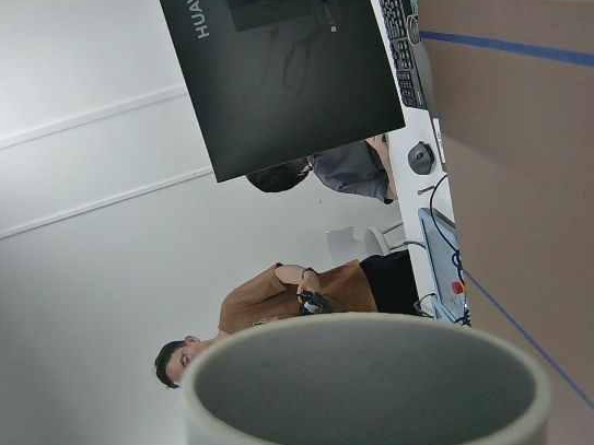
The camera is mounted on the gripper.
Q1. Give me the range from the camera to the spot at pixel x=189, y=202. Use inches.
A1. 107.9 in

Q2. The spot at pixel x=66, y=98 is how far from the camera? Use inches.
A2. 96.6 in

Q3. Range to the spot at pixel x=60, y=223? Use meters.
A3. 2.669 m

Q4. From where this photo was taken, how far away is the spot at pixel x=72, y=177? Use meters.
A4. 2.595 m

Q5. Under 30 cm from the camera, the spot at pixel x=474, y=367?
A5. yes

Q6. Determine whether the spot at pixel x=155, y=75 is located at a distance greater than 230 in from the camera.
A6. no

